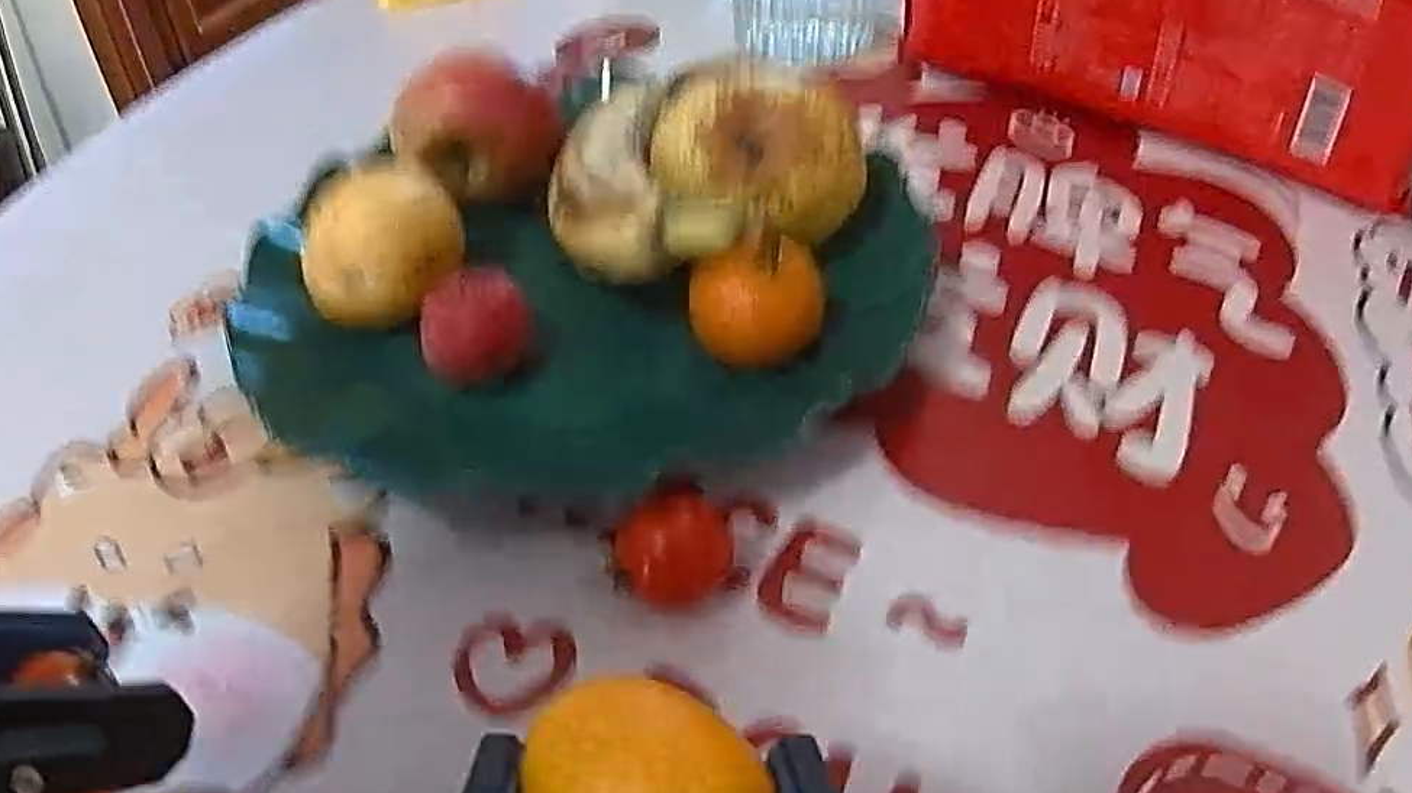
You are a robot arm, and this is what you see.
**In this image, which is closer: the dark green leaf-shaped plate or the cherry tomato seen at (671,549)?**
The cherry tomato.

**What depth does the camera see the small orange seen at (759,301) at?**
24.3 cm.

**How much jaw opening does the cherry tomato seen at (671,549) require?**
3.0 cm.

